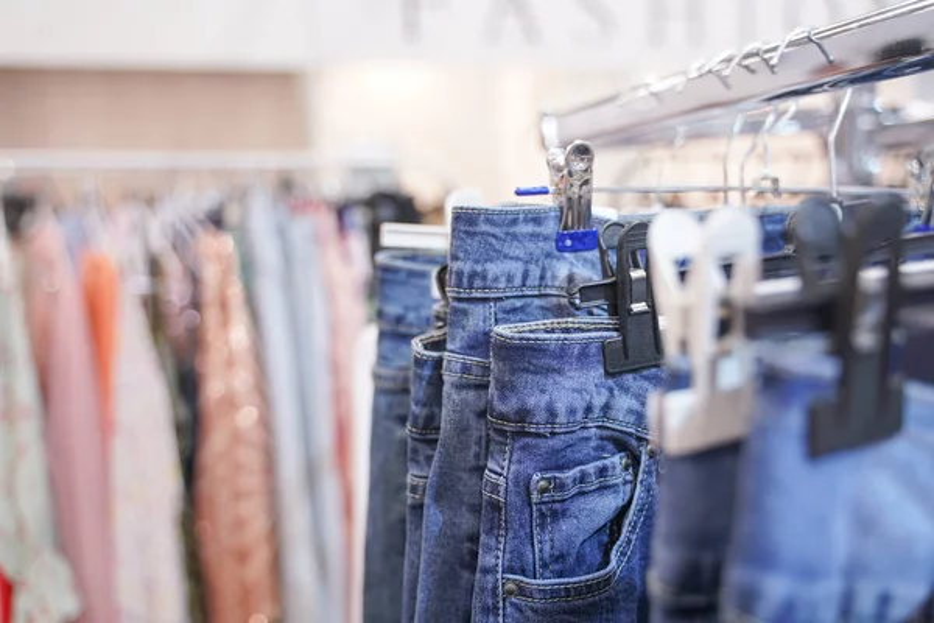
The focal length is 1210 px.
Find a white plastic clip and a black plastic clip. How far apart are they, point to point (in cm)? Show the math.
White plastic clip: at (702, 326), depth ≈ 37.9 cm
Black plastic clip: at (863, 351), depth ≈ 37.4 cm
Difference in the image plane ≈ 4.9 cm
Depth difference = 37.9 − 37.4 = 0.5 cm
Straight-line distance = √(difference in the image plane² + depth difference²) = √(4.9² + 0.5²) = 4.9 cm
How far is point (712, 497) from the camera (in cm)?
38.4
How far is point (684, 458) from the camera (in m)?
0.382
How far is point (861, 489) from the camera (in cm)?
37.8
